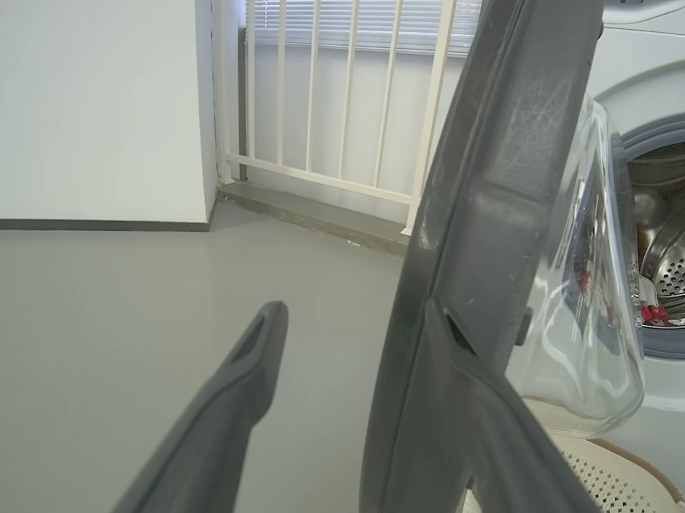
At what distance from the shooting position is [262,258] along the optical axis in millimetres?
1301

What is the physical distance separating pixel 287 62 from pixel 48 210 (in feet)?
3.389

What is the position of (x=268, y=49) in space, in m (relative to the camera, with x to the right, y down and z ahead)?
(-0.291, -0.811, 1.372)

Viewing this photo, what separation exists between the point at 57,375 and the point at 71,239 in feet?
2.523

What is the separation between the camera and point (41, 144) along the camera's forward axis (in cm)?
121.6

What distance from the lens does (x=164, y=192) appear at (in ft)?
4.371

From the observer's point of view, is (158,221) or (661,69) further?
(158,221)

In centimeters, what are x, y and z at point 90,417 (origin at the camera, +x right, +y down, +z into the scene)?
(-44.3, 28.4, 64.4)

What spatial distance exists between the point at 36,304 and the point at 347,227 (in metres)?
0.961

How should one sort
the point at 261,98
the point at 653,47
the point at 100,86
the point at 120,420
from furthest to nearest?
1. the point at 261,98
2. the point at 100,86
3. the point at 120,420
4. the point at 653,47

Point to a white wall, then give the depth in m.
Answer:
(47, 103), 1.167 m

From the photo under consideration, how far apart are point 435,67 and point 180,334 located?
44.10 inches

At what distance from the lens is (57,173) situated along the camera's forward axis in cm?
126.3

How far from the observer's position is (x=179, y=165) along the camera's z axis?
1.300 metres

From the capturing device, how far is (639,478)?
1.556 ft

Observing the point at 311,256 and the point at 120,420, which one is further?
the point at 311,256

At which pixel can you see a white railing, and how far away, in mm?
[347, 103], 1315 mm

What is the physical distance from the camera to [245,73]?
143.2 centimetres

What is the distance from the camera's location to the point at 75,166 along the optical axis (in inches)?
49.62
